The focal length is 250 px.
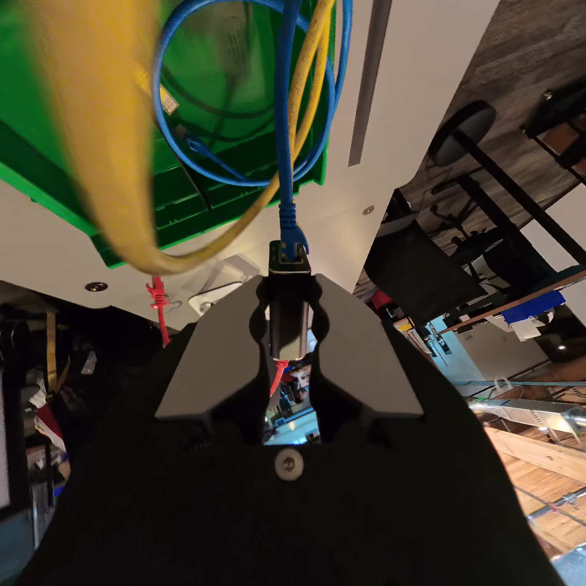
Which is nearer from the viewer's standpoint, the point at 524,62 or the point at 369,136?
the point at 369,136

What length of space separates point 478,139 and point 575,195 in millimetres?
3497

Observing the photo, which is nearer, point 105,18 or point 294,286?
point 105,18

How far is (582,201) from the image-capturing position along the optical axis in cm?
348.9

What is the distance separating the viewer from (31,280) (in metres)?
0.392

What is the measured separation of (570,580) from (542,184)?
3755 millimetres

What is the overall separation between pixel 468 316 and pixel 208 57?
9.327 ft

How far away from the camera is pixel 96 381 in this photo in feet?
3.257

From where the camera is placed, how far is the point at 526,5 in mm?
1039

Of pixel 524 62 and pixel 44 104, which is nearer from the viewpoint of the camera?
pixel 44 104

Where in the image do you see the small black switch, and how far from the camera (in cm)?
(289, 317), 13.1 cm

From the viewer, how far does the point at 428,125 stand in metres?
0.435

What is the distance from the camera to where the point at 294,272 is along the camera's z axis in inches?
4.83

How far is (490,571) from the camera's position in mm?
38

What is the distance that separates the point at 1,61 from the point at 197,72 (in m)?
0.146

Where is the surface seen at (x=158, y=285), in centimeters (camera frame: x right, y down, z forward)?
(-23.6, -1.3, 43.1)

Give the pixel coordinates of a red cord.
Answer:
[158, 304]

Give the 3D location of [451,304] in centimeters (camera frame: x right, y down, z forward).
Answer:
(73.1, 5.1, 113.5)

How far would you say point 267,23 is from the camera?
0.232 metres
